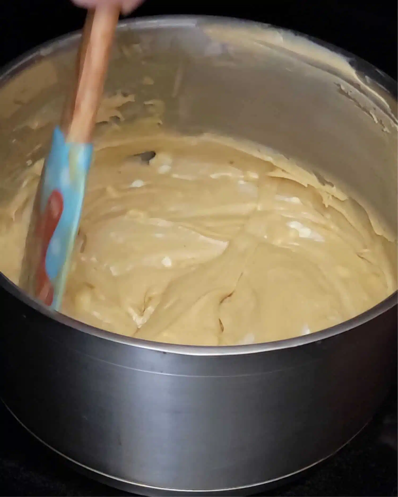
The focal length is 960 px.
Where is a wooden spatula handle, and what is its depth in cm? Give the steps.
Pixel: (89, 74)
Endpoints: (73, 142), (105, 5)
Span in the image = √((105 - 73)² + (142 - 5)²) = 141 px
True span ≈ 7.6 cm
Depth = focal length × true span / span in the image = 960 × 7.6 / 141 = 51.7 cm
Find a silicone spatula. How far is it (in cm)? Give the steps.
Pixel: (66, 166)
Endpoints: (37, 298), (104, 7)
Span in the image = √((104 - 37)² + (298 - 7)²) = 299 px
True span ≈ 16.8 cm
Depth = focal length × true span / span in the image = 960 × 16.8 / 299 = 53.9 cm
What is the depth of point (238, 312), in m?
0.648
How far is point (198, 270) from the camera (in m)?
0.686
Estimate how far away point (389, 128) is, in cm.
62.3
